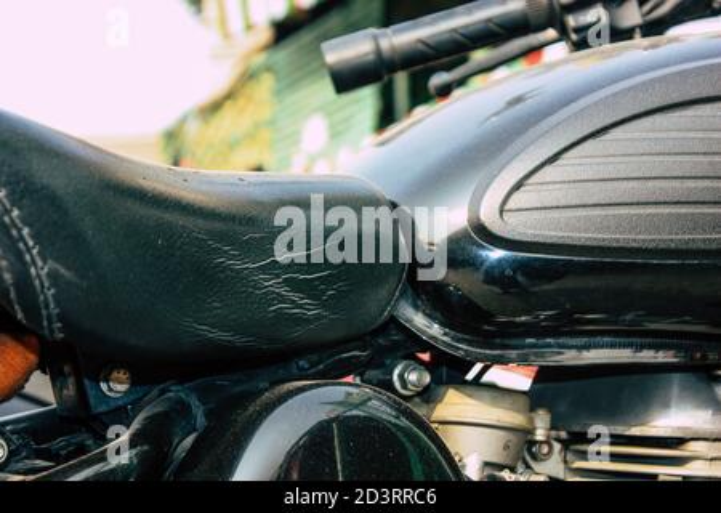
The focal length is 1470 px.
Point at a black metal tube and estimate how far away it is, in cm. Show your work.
Location: (140, 444)
Endpoints: (29, 480), (201, 409)
Size in the image = sqrt((201 - 29)**2 + (480 - 409)**2) = 186 px
Physical size ~ 15.0 cm
Distance = focal length * physical size / size in the image = 1470 * 15.0 / 186 = 118.5 cm
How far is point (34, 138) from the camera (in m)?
1.073
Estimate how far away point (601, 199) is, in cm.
130.3
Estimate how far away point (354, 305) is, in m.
1.260
